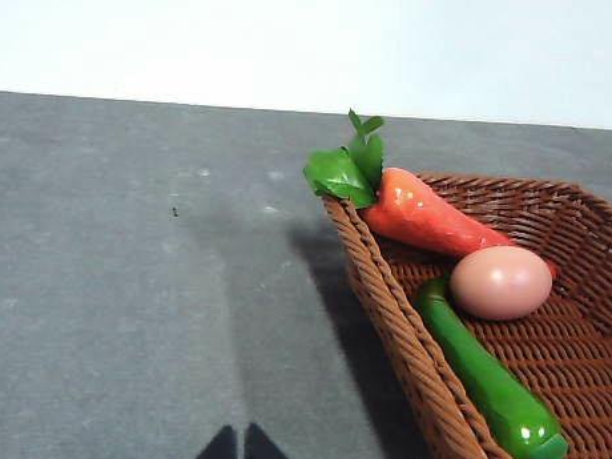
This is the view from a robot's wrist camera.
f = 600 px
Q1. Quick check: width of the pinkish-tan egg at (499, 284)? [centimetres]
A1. About 6 cm

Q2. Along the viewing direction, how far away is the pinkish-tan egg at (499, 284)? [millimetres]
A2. About 346 mm

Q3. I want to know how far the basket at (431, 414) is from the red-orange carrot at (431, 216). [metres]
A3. About 0.18 m

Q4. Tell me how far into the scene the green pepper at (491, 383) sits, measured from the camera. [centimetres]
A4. About 27 cm

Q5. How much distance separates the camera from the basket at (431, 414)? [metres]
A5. About 0.23 m

